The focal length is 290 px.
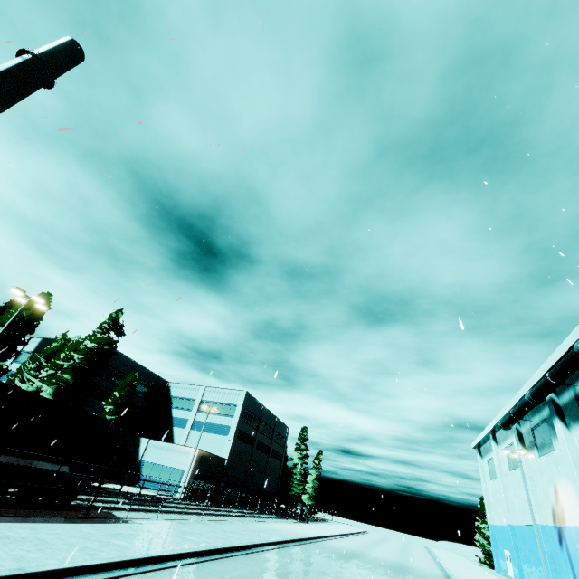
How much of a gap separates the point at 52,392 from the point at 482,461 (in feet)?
192

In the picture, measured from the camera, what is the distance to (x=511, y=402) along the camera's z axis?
31.6 m

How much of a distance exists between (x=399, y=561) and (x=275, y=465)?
35785 mm

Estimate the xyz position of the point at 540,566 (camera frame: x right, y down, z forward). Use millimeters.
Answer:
(24335, 26879, 28062)

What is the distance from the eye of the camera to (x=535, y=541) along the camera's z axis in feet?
95.4

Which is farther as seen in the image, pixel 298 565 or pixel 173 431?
pixel 173 431

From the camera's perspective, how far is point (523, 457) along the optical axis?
30.3 metres

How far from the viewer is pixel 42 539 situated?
920 centimetres

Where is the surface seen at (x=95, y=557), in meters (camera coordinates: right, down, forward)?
(-5.86, 8.10, 8.74)

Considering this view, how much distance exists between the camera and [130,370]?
4581 centimetres

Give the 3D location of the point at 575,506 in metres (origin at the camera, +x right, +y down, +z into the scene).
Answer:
(22.02, 16.66, 22.27)

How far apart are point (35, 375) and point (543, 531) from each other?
168 feet

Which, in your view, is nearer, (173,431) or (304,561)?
(304,561)

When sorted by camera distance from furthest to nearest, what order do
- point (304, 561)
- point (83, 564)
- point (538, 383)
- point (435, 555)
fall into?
point (435, 555) → point (538, 383) → point (304, 561) → point (83, 564)

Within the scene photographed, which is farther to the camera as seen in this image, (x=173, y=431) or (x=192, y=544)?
(x=173, y=431)

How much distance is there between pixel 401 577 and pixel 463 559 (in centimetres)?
3964

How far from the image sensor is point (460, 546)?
216 feet

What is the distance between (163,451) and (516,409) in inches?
1605

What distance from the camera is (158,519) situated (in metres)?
17.9

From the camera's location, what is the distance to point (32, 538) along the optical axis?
29.7 feet

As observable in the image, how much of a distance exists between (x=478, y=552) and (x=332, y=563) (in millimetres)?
69045

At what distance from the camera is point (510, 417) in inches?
1194

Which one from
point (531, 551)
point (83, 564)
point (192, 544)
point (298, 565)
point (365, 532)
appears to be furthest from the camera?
point (365, 532)
